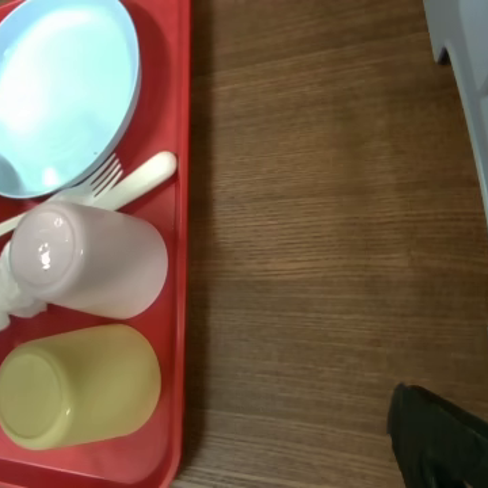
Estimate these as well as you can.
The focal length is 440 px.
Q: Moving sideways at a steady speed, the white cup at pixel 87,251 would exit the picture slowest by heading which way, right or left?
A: right
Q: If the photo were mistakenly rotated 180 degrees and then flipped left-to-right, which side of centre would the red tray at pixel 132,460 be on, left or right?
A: left
